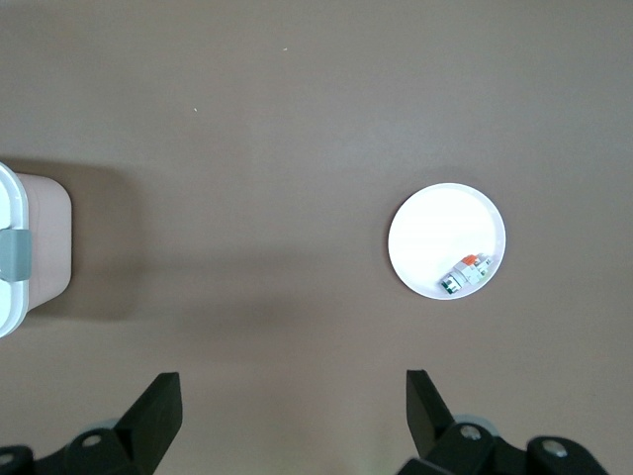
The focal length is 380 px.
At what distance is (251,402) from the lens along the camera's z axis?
2.139 ft

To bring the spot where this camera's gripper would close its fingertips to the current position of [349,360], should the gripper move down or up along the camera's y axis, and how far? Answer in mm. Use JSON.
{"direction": "down", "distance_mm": 144}

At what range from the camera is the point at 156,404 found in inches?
5.00

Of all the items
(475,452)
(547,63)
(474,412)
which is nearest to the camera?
(475,452)

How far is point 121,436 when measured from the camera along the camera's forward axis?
0.113 meters

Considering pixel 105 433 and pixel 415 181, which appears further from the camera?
pixel 415 181

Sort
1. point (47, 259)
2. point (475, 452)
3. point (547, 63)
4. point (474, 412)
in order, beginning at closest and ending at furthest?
1. point (475, 452)
2. point (47, 259)
3. point (547, 63)
4. point (474, 412)

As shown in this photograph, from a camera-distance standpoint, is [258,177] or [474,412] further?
[474,412]

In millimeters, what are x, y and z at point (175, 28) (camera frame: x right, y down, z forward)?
(-220, -324, 583)

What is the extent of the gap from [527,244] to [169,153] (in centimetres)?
59.2

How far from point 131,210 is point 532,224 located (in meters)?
0.648

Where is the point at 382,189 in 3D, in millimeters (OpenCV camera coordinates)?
(100, -78, 608)

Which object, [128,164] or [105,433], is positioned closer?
[105,433]

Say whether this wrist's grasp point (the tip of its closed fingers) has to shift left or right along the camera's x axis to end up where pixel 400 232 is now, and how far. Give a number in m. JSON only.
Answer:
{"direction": "right", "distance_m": 0.140}

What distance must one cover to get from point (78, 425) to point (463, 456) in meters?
0.774

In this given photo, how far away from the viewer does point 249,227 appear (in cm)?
61.7

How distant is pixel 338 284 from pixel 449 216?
8.18 inches

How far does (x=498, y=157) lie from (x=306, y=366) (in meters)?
0.461

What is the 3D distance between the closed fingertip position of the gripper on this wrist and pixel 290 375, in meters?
0.513

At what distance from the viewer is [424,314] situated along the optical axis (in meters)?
0.630

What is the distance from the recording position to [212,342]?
0.640m

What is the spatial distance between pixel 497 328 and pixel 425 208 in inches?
9.29

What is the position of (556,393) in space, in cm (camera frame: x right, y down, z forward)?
(40.4, 26.2, 64.4)

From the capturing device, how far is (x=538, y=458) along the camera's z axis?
9.2 cm

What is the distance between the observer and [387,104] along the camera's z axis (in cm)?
59.3

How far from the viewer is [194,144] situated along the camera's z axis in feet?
1.978

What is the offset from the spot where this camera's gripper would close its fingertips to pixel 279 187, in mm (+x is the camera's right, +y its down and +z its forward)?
(-52, -141, 446)
